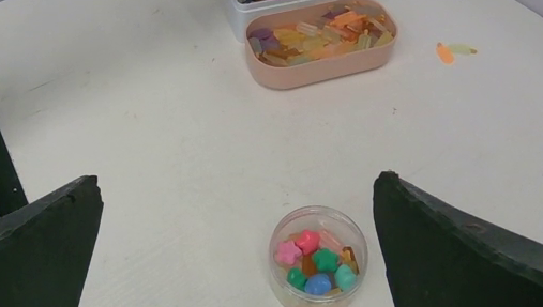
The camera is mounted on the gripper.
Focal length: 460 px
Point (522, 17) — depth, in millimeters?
Roughly 662 millimeters.
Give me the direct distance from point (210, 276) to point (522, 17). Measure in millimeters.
Around 559 millimeters, point to point.
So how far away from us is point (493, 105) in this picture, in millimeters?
Roughly 569 millimeters from the viewpoint.
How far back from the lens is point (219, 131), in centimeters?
Its depth is about 53.4 centimeters.
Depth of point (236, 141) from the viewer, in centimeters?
52.7 centimeters.
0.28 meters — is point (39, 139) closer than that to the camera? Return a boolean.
False
